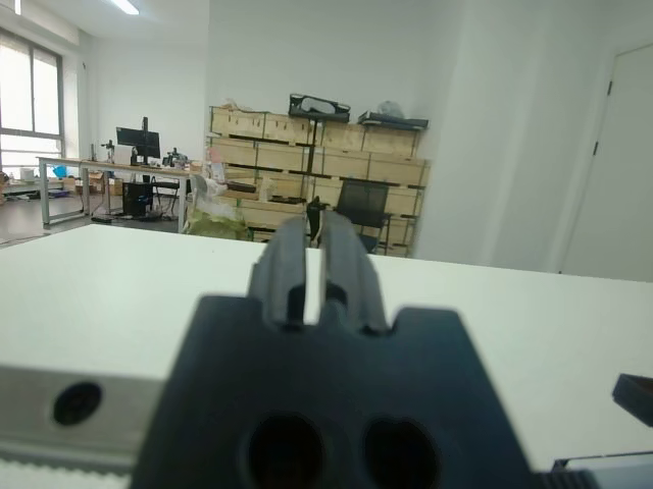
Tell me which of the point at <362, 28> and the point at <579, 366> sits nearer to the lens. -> The point at <579, 366> sits closer.
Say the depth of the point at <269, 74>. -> Depth: 8.9 ft.
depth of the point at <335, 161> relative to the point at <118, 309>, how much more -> by 7.0 ft
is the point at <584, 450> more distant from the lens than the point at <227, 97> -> No
